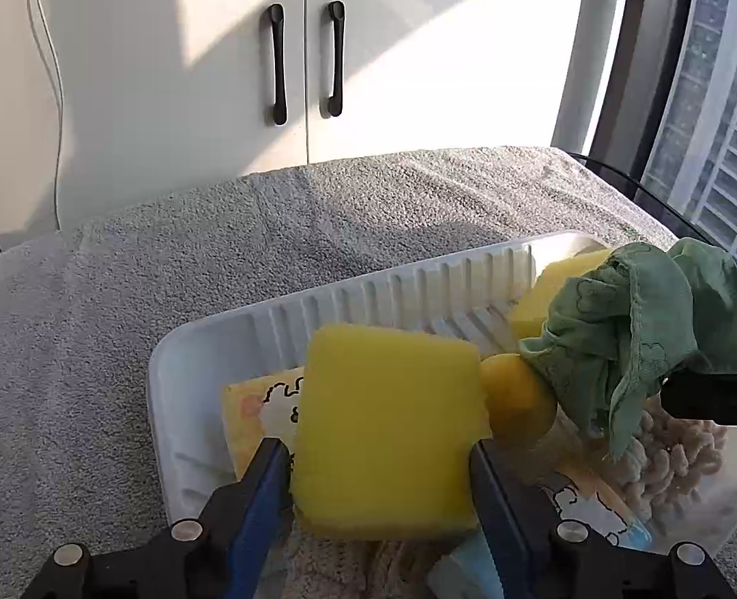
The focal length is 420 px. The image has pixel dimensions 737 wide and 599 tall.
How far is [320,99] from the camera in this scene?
418mm

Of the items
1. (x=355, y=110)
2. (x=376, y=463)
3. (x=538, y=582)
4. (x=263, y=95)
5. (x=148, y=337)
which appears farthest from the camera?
(x=355, y=110)

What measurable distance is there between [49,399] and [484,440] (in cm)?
21.8

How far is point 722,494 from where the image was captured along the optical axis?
0.144 metres

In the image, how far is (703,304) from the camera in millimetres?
115

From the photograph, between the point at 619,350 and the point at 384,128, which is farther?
the point at 384,128

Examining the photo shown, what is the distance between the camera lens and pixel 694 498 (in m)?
0.145

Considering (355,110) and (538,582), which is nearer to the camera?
(538,582)

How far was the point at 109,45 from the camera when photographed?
0.285 meters

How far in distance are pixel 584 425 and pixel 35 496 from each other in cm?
23.5

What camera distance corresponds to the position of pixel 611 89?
1.646ft

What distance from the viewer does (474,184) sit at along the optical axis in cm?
36.2

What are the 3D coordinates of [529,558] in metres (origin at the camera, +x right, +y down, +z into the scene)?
(0.031, 0.049, 0.065)

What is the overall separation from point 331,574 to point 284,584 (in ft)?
0.058

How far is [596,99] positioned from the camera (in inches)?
20.79

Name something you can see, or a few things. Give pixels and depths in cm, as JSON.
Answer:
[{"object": "yellow sponge", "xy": [387, 431], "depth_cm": 11.5}]

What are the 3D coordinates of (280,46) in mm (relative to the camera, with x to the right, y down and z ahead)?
(-84, -247, 349)

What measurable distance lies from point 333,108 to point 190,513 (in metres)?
0.415
